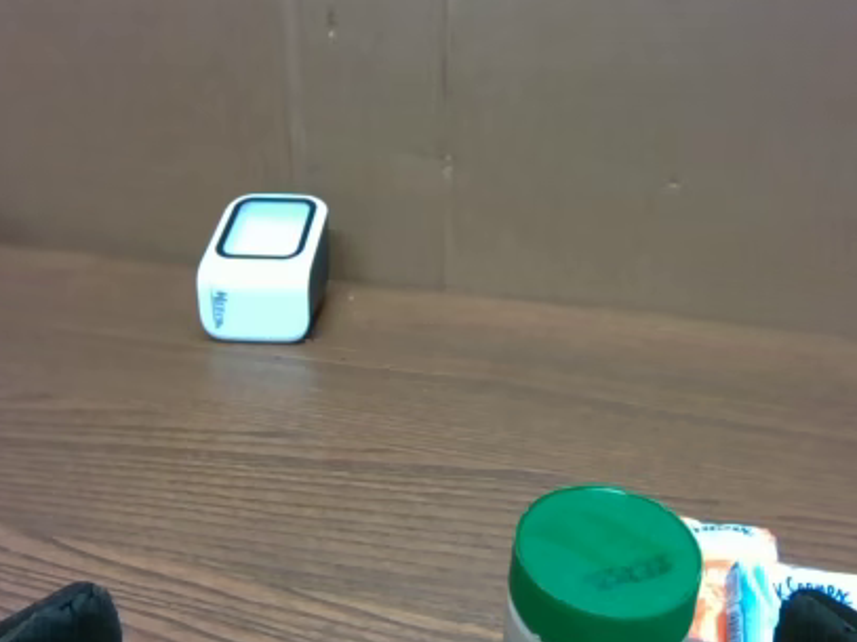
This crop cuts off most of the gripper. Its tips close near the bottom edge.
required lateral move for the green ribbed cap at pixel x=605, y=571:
Right.
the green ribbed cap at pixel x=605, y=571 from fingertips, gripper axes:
Right by 0.051 m, down by 0.085 m, forward by 0.108 m.
